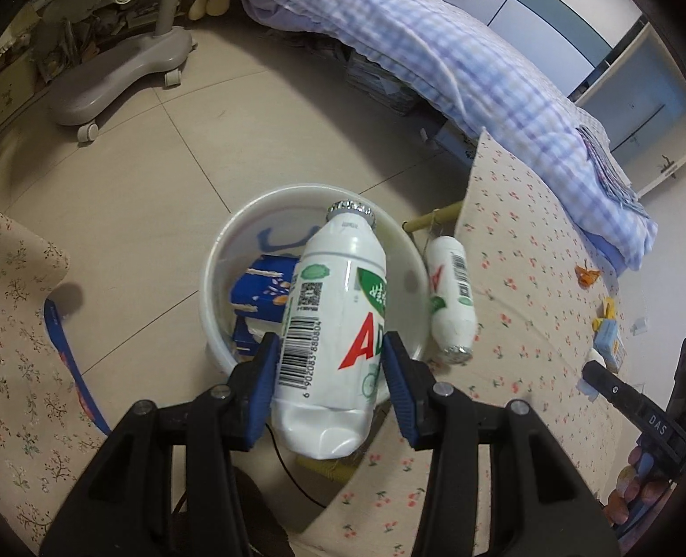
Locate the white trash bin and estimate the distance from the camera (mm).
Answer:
(218, 276), 188 mm

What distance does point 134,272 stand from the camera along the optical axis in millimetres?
408

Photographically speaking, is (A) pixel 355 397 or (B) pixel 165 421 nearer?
(B) pixel 165 421

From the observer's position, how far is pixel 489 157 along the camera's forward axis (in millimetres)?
343

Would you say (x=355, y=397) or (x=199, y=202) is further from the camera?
(x=199, y=202)

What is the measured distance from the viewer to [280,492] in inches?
14.86

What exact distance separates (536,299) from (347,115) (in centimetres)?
73.6

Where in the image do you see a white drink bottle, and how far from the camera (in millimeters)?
(337, 329), 102 millimeters

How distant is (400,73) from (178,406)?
70.4 centimetres

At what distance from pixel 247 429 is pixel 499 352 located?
0.784 feet

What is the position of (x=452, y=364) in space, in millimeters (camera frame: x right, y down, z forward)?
(93, 73, 208)

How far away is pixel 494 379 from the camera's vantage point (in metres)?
0.210

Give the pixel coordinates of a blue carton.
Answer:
(260,294)

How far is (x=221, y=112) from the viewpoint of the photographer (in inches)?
23.09

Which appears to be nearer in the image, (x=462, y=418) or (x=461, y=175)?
(x=462, y=418)

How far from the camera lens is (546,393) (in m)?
0.226

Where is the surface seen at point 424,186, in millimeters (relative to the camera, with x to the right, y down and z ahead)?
(237, -262, 725)

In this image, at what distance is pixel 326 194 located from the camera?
8.91 inches

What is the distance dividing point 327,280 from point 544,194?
1.520 ft

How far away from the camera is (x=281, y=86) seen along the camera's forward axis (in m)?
0.691
